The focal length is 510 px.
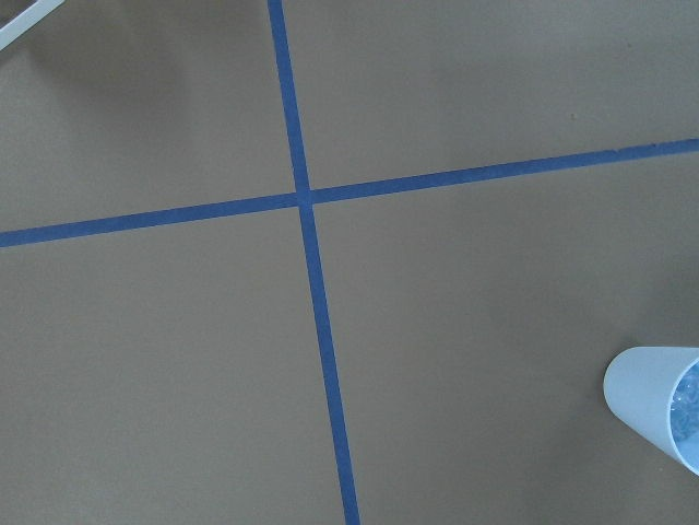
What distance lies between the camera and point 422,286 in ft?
1.19

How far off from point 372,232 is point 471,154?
0.09 m

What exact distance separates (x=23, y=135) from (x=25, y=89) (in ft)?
0.10

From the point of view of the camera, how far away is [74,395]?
343 millimetres

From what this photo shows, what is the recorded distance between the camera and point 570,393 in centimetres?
37.2

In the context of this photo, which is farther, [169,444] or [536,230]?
[536,230]

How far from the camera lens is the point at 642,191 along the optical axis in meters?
0.38

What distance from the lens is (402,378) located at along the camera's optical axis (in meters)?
0.36

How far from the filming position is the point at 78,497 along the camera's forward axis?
34.2cm

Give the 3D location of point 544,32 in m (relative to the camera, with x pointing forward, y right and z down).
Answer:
(0.374, 0.143, -0.172)

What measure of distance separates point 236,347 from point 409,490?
159mm

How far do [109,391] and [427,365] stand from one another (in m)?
0.22

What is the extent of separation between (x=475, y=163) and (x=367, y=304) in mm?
129

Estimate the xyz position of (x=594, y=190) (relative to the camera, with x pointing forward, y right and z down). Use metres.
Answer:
(0.376, 0.181, -0.055)

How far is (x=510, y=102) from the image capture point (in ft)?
1.22

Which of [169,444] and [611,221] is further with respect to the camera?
[611,221]

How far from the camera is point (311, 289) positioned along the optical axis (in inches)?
14.06

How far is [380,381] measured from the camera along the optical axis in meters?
0.36

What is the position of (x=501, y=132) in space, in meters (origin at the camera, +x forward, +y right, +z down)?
(0.370, 0.111, -0.097)

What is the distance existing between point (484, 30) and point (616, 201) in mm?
160
